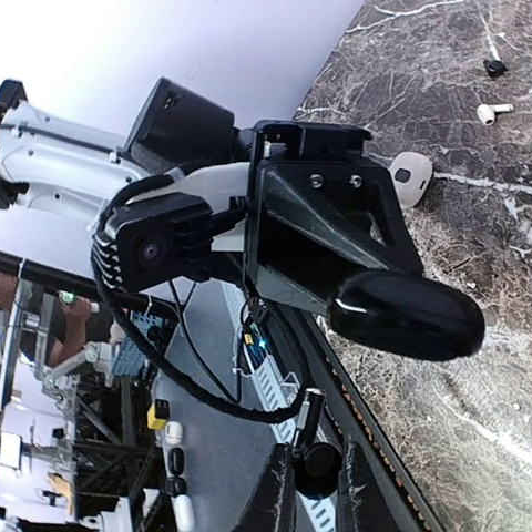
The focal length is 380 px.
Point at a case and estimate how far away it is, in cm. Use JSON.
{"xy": [408, 317], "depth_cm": 10.4}
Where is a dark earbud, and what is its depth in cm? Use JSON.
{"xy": [320, 467], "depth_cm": 8.0}
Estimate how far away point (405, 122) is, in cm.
37.7
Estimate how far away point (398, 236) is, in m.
0.151
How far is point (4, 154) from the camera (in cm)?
23.3
